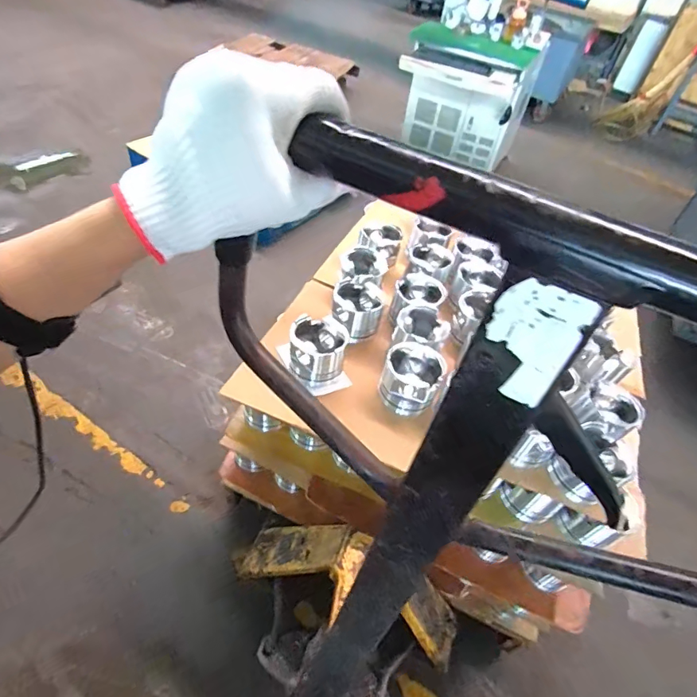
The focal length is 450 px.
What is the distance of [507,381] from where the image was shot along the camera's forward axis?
0.243 meters

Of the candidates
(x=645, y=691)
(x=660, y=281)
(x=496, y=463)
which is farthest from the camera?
(x=645, y=691)

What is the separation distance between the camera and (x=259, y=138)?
218 millimetres

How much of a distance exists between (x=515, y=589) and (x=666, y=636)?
1.948 ft

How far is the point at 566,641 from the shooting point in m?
1.340

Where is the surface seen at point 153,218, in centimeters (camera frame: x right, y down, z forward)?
(-10.0, -6.7, 23.0)

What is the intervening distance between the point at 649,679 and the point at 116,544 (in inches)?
57.69

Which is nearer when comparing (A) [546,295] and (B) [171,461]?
(A) [546,295]

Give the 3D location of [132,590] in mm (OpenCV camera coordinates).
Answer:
(-575, 645, 1198)

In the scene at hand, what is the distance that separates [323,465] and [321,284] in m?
0.435

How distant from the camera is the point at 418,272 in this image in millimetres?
1094

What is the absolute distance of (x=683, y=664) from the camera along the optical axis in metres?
1.149

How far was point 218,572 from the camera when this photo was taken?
1244 millimetres

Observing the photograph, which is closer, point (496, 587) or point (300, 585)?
point (496, 587)

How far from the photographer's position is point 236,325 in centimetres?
32.4

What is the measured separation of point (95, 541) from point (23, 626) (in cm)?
23.2

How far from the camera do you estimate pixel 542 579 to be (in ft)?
3.208

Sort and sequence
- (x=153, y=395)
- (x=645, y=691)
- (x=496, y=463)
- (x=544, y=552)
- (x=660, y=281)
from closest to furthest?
(x=660, y=281)
(x=496, y=463)
(x=544, y=552)
(x=645, y=691)
(x=153, y=395)

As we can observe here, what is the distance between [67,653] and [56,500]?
410 millimetres

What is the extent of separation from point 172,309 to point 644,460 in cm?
222.7

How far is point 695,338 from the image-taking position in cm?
197.5

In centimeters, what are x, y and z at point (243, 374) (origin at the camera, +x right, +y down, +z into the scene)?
(-20.3, 5.0, 86.5)

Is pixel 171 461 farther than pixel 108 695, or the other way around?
pixel 171 461
